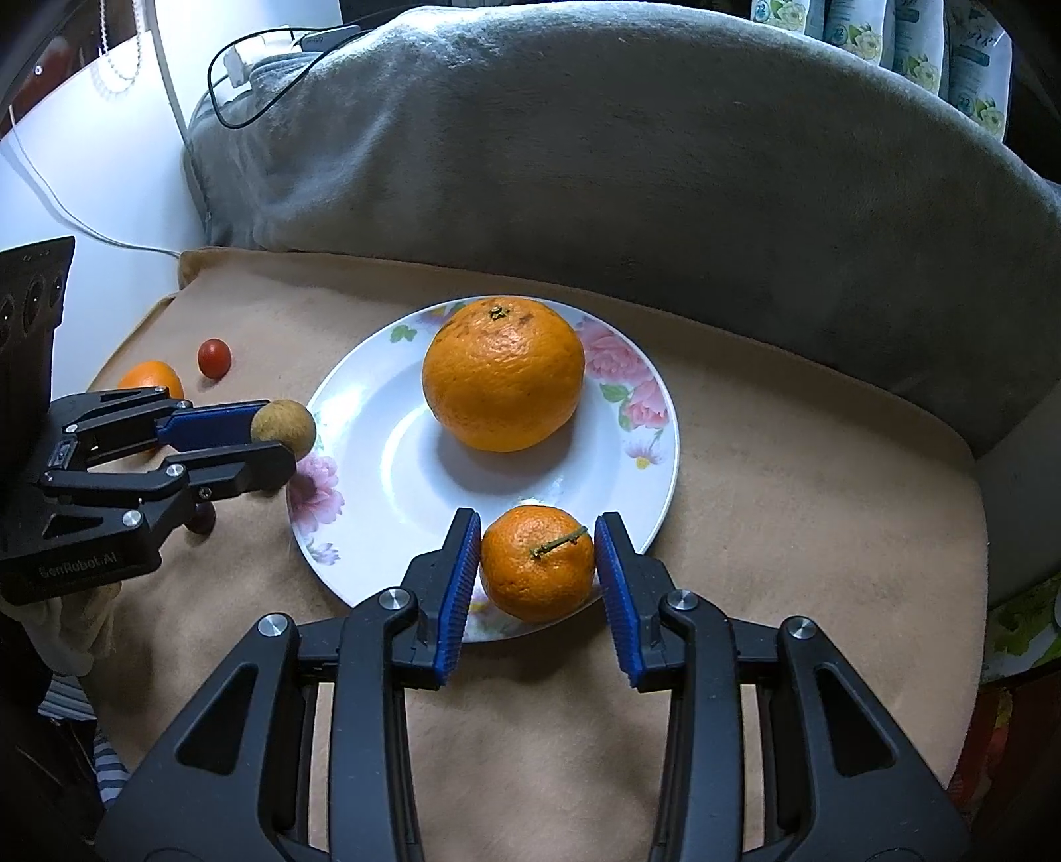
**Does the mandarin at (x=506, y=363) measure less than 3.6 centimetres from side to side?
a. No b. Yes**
a

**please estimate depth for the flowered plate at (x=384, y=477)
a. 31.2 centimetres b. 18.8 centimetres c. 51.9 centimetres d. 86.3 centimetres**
b

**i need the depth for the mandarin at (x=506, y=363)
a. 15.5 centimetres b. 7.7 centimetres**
a

